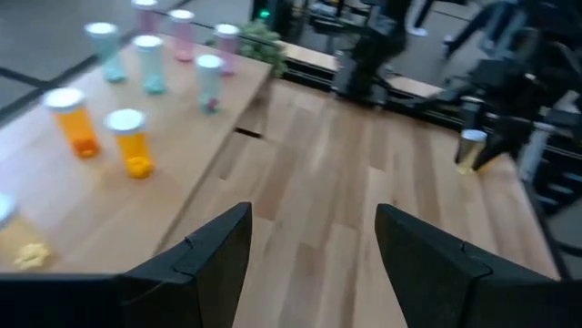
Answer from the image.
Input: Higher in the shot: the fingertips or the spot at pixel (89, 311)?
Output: the fingertips
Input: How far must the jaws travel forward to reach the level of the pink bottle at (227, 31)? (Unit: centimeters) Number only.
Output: 30.5
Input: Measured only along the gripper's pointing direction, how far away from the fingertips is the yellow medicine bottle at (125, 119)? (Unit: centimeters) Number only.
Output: 13.4
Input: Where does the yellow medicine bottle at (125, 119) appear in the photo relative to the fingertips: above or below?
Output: above
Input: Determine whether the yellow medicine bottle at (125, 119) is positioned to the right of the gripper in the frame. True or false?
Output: false
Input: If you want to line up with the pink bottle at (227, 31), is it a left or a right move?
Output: left
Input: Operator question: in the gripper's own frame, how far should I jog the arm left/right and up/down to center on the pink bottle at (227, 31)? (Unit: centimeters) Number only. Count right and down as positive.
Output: (-9.3, -8.9)
